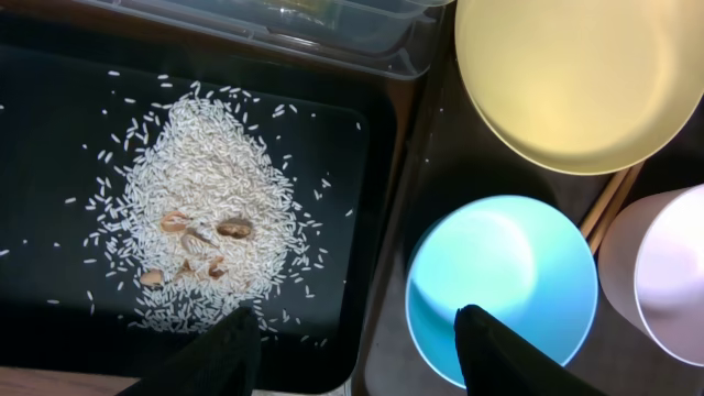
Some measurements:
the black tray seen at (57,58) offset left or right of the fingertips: Left: 185mm.
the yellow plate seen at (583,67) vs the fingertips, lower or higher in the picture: Higher.
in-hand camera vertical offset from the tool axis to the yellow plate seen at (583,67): Up: 45mm.
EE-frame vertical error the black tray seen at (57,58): Up: 54mm.
